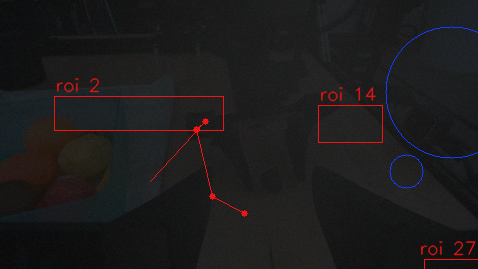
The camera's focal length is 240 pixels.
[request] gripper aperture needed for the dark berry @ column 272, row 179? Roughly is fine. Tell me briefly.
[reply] Around 2 cm across.
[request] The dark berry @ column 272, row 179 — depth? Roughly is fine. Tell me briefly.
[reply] I'd say 28 cm.
